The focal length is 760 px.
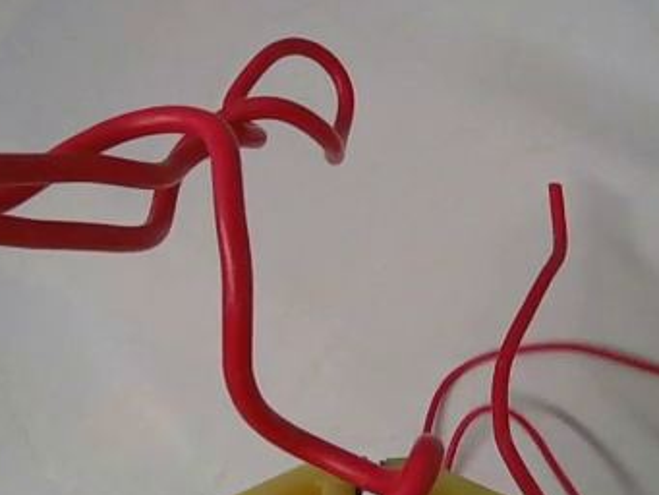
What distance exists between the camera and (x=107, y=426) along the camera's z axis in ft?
0.78

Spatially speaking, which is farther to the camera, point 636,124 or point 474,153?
point 474,153

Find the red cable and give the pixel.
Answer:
(227, 250)

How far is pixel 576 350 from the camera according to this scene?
16.7 centimetres

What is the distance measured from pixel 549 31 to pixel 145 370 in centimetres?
15.6

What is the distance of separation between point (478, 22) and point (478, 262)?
76 mm

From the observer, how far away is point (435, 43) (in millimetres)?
226

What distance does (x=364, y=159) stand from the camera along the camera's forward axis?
22.3 centimetres

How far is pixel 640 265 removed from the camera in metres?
0.17

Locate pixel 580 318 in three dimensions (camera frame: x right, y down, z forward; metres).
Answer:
(0.057, 0.016, 0.169)

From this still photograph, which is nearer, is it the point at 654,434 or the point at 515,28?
the point at 654,434

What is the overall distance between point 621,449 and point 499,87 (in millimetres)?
101

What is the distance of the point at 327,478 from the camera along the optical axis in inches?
3.32

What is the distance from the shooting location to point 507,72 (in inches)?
8.14

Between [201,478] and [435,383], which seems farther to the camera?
[201,478]

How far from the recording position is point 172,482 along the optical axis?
0.21 metres

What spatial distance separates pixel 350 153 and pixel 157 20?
13.5cm

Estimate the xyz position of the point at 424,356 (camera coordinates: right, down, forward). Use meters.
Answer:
(0.023, 0.027, 0.187)
